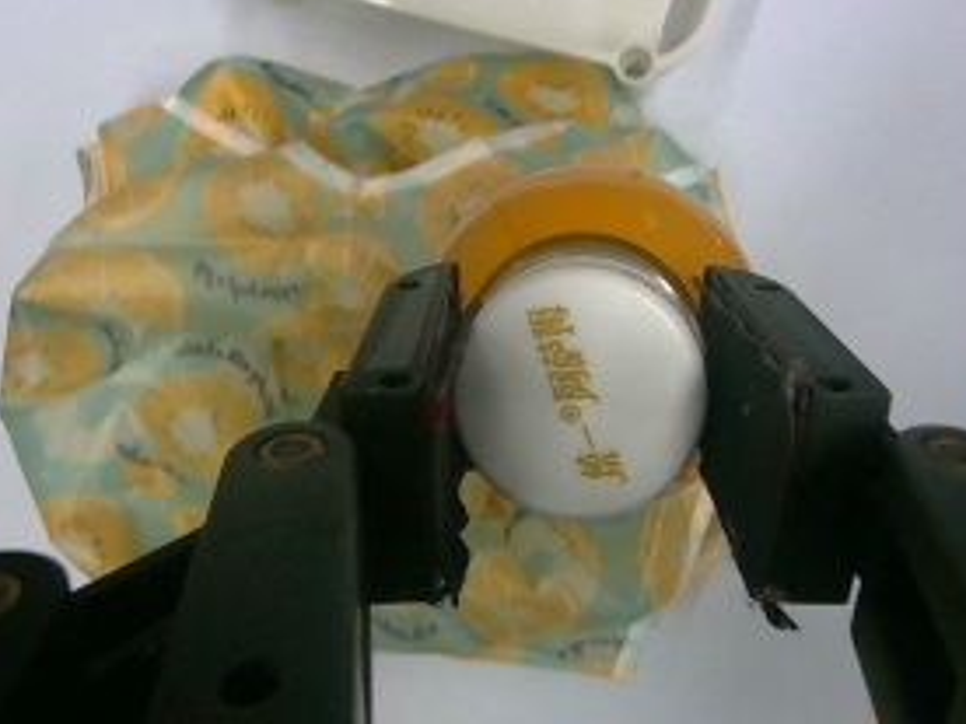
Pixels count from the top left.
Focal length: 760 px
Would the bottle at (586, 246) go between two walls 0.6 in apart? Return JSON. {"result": false}
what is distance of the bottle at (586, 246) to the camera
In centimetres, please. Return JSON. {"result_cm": 10}
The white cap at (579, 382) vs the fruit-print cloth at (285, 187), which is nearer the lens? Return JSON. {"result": "white cap"}
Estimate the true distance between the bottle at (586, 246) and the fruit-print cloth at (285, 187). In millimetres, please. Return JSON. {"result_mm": 189}
